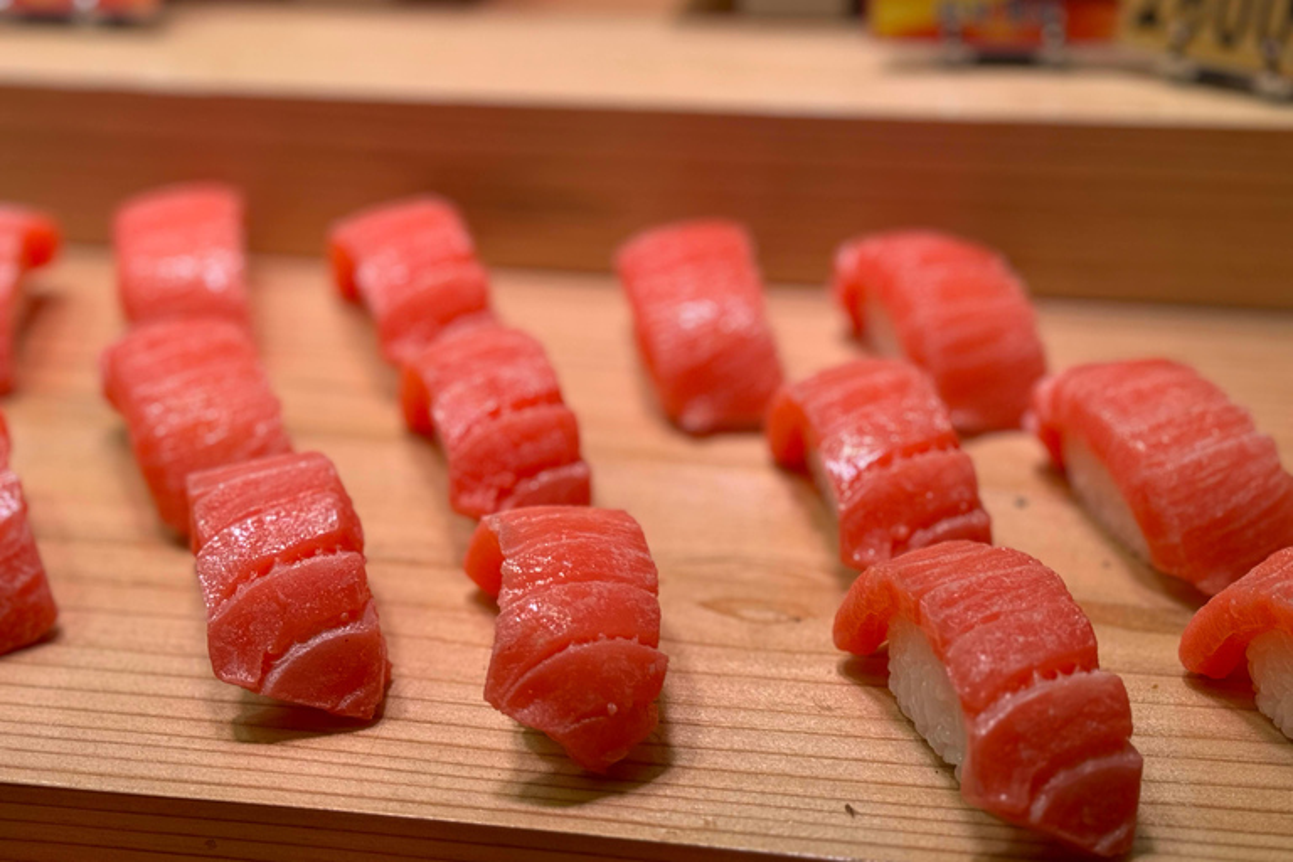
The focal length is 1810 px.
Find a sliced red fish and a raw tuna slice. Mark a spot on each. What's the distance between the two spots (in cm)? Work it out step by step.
Sliced red fish: pixel (290, 585), depth ≈ 33.3 cm
Raw tuna slice: pixel (1004, 687), depth ≈ 31.1 cm
Offset in the image plane ≈ 12.8 cm
Depth offset = 33.3 - 31.1 = 2.2 cm
Straight-line distance = sqrt(offset in the image plane^2 + depth offset^2) = sqrt(12.8^2 + 2.2^2) = 13.0 cm
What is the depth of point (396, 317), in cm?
44.3
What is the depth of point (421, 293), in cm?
44.1
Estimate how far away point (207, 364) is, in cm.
39.7
